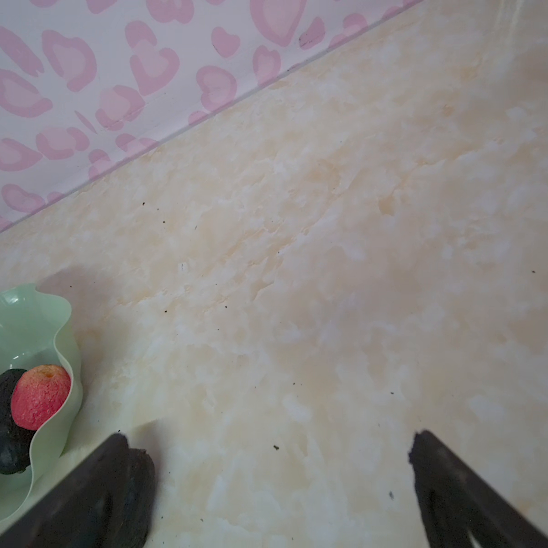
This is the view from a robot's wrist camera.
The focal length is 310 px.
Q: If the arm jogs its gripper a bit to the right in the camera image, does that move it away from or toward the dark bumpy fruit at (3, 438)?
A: Away from
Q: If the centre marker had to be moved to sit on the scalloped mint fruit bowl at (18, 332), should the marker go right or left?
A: Left
